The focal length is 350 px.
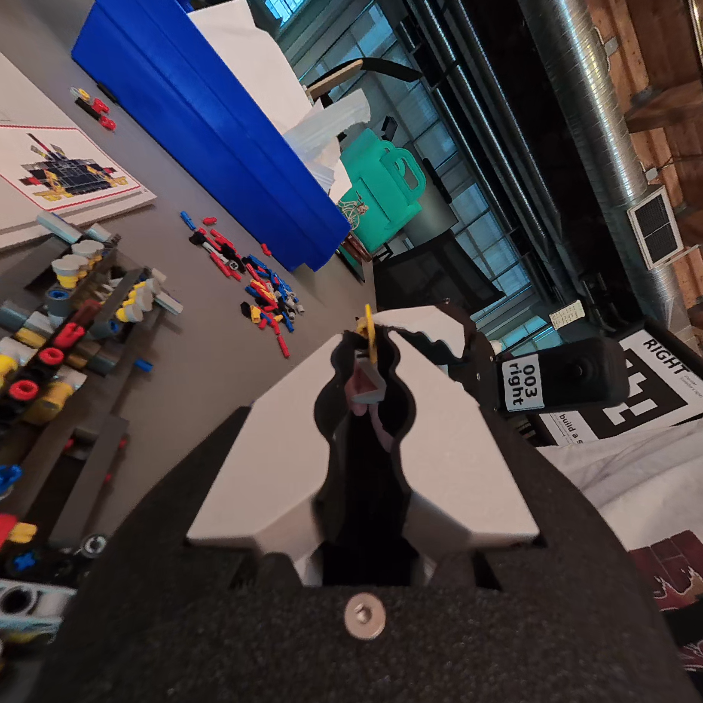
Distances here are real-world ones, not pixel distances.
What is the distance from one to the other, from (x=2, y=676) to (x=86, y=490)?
0.049 m

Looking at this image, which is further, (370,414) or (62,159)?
(370,414)

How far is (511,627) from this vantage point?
45mm

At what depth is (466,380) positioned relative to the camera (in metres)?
0.229

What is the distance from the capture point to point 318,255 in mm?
454

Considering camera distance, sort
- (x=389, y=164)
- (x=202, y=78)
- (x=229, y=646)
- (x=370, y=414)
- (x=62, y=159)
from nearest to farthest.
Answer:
(x=229, y=646), (x=62, y=159), (x=370, y=414), (x=202, y=78), (x=389, y=164)

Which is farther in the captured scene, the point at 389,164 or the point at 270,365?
the point at 389,164

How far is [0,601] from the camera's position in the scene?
80mm

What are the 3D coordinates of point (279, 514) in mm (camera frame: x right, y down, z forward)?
(-14, 32, 66)

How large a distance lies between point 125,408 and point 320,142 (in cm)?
32.9

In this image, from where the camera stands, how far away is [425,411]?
0.092 meters

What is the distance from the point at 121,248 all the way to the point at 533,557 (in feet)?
0.885

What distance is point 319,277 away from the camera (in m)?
0.579

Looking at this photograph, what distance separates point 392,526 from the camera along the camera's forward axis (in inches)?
9.66

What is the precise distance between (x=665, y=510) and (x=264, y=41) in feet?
2.242

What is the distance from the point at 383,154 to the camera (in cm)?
122.1

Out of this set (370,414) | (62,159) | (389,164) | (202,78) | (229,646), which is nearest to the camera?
(229,646)

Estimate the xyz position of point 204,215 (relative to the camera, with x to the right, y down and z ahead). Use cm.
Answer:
(-14.4, -13.3, 36.5)

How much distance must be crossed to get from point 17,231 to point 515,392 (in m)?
0.301

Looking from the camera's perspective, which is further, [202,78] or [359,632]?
[202,78]

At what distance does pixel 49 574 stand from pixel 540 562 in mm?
117

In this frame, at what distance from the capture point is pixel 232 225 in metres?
0.408

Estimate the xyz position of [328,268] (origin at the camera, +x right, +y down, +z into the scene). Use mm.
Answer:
(-41, -154, 669)
